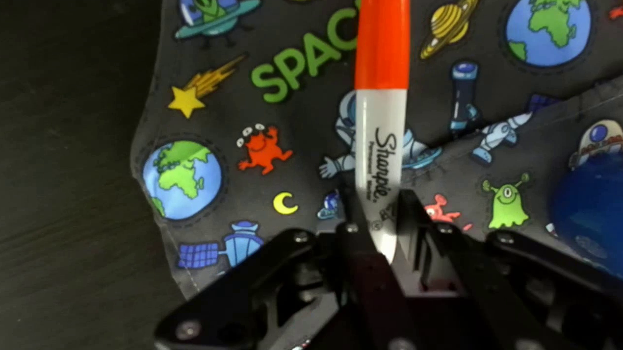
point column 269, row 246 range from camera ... 11.5 cm
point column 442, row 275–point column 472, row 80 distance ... 10.8 cm
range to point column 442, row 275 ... 11.1 cm
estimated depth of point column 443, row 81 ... 17.6 cm
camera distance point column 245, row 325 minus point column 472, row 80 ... -9.1 cm
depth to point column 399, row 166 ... 16.0 cm
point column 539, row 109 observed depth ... 17.7 cm
